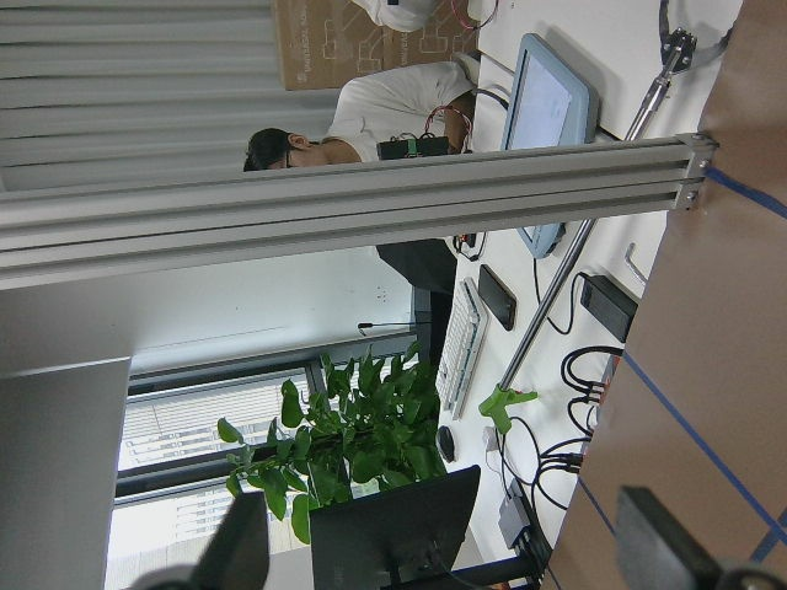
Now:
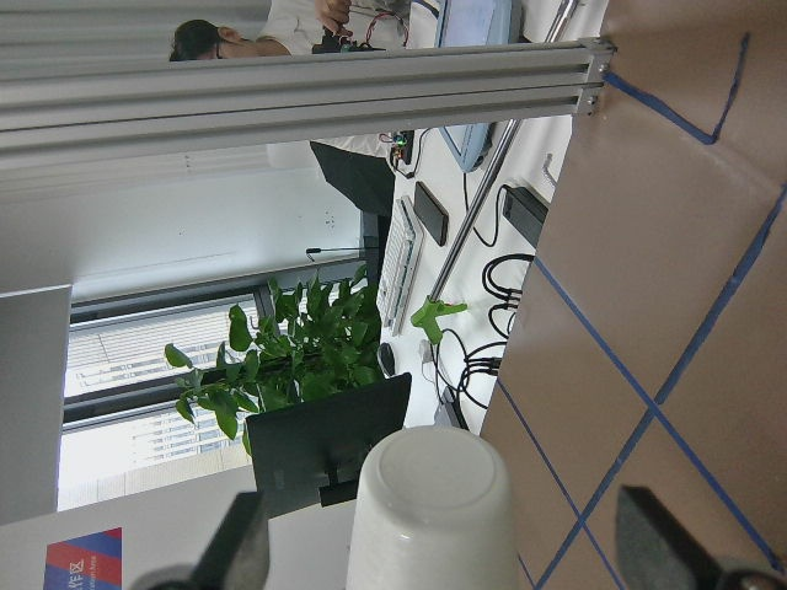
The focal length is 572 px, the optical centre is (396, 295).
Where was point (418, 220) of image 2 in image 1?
[483, 303]
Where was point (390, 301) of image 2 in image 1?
[451, 384]
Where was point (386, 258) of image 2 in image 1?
[448, 340]
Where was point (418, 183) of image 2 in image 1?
[483, 266]
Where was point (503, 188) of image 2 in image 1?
[580, 276]
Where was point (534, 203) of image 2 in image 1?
[615, 292]
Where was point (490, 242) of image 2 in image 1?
[564, 330]
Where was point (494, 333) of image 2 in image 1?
[573, 427]
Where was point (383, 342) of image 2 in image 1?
[442, 425]
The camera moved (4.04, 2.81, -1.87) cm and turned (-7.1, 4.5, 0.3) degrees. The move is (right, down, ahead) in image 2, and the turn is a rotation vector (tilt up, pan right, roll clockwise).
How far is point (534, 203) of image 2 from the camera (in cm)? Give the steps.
In image 1: (615, 292)
Lens distortion: small
With the camera's turn undone = (615, 292) rotated by (7.1, -4.5, -0.3) degrees = (566, 221)
Disparity in x = 566 - 534 = 32 px
Pixels from centre = 566 - 396 = 170 px
Depth = (focal length · move right - pixels from centre · move ahead) / disparity = (572 · 4.04 - 170 · (-1.87)) / 32 = (2310.88 - (-317.9)) / 32 = 2628.78 / 32 = 82.1 cm
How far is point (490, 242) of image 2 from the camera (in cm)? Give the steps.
In image 1: (564, 330)
Lens distortion: small
With the camera's turn undone = (564, 330) rotated by (7.1, -4.5, -0.3) degrees = (516, 258)
Disparity in x = 516 - 490 = 26 px
Pixels from centre = 516 - 396 = 120 px
Depth = (focal length · move right - pixels from centre · move ahead) / disparity = (572 · 4.04 - 120 · (-1.87)) / 26 = (2310.88 - (-224.4)) / 26 = 2535.28 / 26 = 97.5 cm
